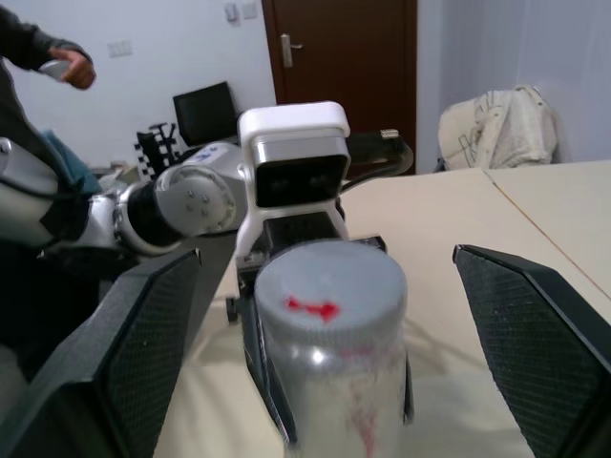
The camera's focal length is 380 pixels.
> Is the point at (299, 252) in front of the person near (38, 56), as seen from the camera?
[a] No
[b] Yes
[b] Yes
